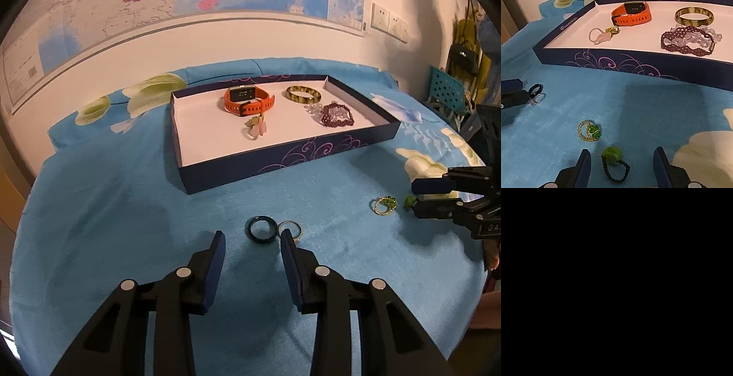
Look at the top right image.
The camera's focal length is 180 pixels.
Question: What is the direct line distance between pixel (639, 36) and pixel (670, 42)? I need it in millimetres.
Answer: 53mm

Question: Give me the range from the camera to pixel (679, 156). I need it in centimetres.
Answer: 11.8cm

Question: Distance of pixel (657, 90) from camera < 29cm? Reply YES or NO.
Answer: YES

